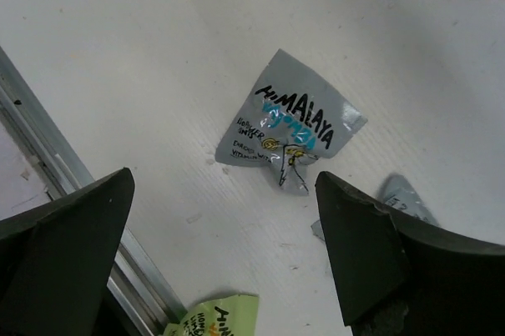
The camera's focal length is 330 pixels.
From the end effector fingertips to the yellow-green packet it is 182 millimeters.
